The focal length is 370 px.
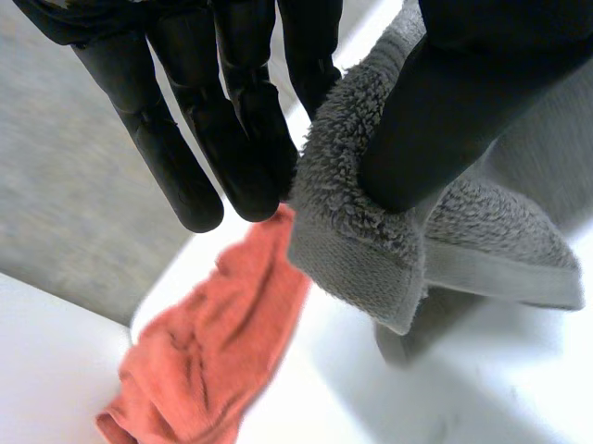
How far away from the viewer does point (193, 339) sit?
0.403 m

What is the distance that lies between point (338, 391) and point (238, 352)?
0.121 meters

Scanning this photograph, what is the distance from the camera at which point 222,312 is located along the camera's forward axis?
395 millimetres

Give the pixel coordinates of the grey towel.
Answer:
(372, 230)

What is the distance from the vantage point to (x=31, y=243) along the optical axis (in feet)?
1.934

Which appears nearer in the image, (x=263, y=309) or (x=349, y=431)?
(x=349, y=431)

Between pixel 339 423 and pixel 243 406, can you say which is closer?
pixel 339 423

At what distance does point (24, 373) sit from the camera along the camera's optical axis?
443mm

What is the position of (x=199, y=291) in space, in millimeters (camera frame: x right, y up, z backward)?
(-111, -76, -413)

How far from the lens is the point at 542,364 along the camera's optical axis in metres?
0.237

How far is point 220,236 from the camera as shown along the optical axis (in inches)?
24.84

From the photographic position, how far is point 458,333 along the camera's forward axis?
0.277 metres

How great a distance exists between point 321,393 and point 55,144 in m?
0.547

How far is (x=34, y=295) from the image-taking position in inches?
22.92

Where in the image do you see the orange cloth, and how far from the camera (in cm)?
(213, 341), 39.2 cm

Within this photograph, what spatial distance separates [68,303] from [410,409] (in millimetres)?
593

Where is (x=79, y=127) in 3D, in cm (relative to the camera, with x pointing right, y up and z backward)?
(-34.8, 15.7, -57.5)

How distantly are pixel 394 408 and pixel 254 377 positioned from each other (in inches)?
5.69

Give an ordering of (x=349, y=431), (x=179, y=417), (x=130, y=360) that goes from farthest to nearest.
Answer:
(x=130, y=360)
(x=179, y=417)
(x=349, y=431)
